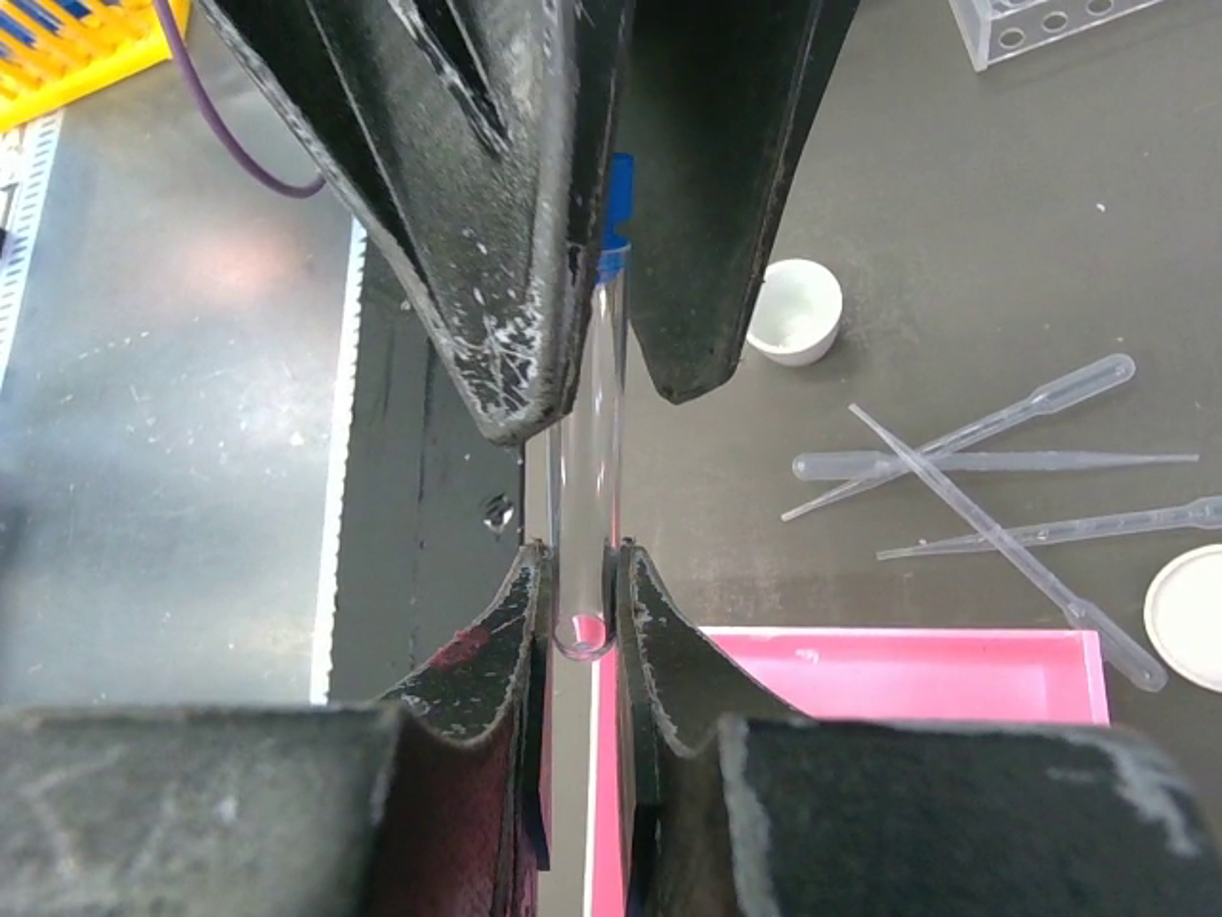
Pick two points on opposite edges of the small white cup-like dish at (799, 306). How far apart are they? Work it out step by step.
True span ≈ 4.7 cm
Opposite edges: (782, 364), (813, 261)
Span in pixels = sqrt((813 - 782)^2 + (364 - 261)^2) = 108 px
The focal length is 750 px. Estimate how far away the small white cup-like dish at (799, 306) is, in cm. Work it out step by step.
Distance from the camera = focal length * true span / span in pixels = 750 * 4.7 / 108 = 32.6 cm
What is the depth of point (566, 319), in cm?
9.1
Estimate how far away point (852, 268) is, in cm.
36.4
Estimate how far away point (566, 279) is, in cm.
8.8
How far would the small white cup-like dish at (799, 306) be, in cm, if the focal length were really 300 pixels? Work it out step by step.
Distance from the camera = focal length * true span / span in pixels = 300 * 4.7 / 108 = 13.1 cm
